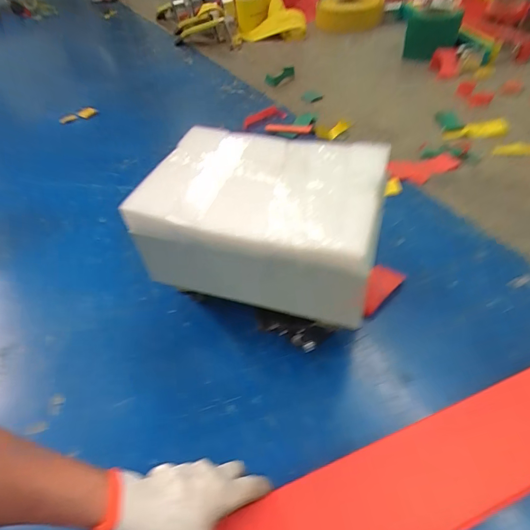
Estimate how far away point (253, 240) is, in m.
0.425
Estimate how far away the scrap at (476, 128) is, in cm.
90.1
